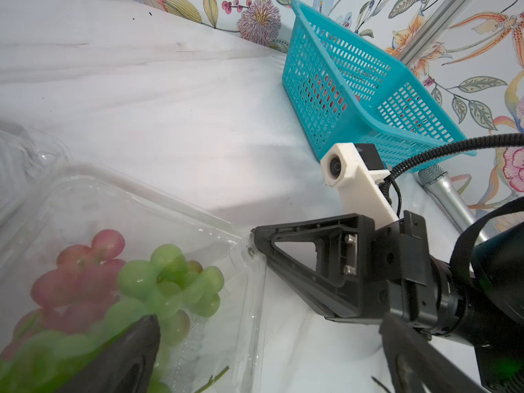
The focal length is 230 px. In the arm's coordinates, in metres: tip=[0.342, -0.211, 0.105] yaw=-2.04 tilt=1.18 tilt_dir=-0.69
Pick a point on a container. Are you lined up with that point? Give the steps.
Container: at (33, 185)
Spot straight below the gripper: (208, 353)
Error right in the picture ≈ -0.141 m
Error up in the picture ≈ 0.089 m
Picture right, in the arm's axes = (cos(yaw), sin(yaw)) = (cos(-2.04), sin(-2.04)) = (-0.452, -0.892)
Picture up, in the arm's axes = (-sin(yaw), cos(yaw)) = (0.892, -0.452)
Move = error right · picture right + error up · picture up = -0.141 · (-0.452, -0.892) + 0.089 · (0.892, -0.452) = (0.143, 0.086) m
Goal = tip + move = (0.342, -0.211) + (0.143, 0.086) = (0.485, -0.125) m
Length of the move = √(0.143² + 0.086²) = 0.167 m
Lined up (within 0.02 m)? 0.167 ≥ 0.02, so no
